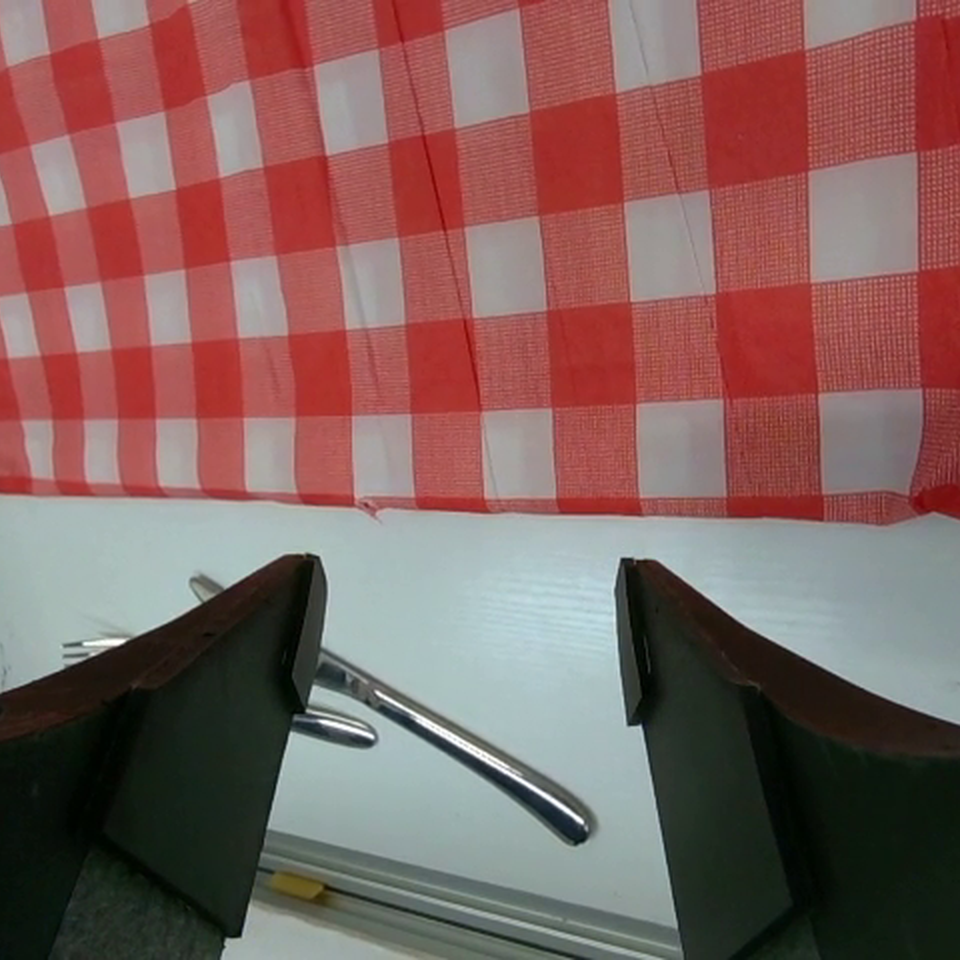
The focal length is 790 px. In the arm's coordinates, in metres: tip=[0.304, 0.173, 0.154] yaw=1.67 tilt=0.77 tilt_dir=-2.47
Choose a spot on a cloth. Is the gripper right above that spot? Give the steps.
Cloth: pixel (695, 259)
Spot straight below the gripper: (663, 451)
Error right in the picture ≈ 0.006 m
Error up in the picture ≈ 0.061 m
Picture right, in the arm's axes = (cos(yaw), sin(yaw)) = (cos(1.67), sin(1.67)) = (-0.099, 0.995)
Picture up, in the arm's axes = (-sin(yaw), cos(yaw)) = (-0.995, -0.099)
Move = error right × picture right + error up × picture up = 0.006 × (-0.099, 0.995) + 0.061 × (-0.995, -0.099) = (-0.061, 0.000) m
Goal = tip + move = (0.304, 0.173) + (-0.061, 0.000) = (0.243, 0.173) m
Length of the move = √((-0.061)² + 0.000²) = 0.061 m
Lined up (within 0.02 m)? 0.061 ≥ 0.02, so no
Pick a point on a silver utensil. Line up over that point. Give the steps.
Silver utensil: pixel (535, 791)
Spot straight below the gripper: (663, 451)
Error right in the picture ≈ -0.050 m
Error up in the picture ≈ -0.154 m
Picture right, in the arm's axes = (cos(yaw), sin(yaw)) = (cos(1.67), sin(1.67)) = (-0.099, 0.995)
Picture up, in the arm's axes = (-sin(yaw), cos(yaw)) = (-0.995, -0.099)
Move = error right × picture right + error up × picture up = -0.050 × (-0.099, 0.995) + (-0.154) × (-0.995, -0.099) = (0.158, -0.035) m
Goal = tip + move = (0.304, 0.173) + (0.158, -0.035) = (0.462, 0.138) m
Length of the move = √(0.158² + (-0.035)²) = 0.162 m
Lined up before moving (within 0.02 m)? 0.162 ≥ 0.02, so no
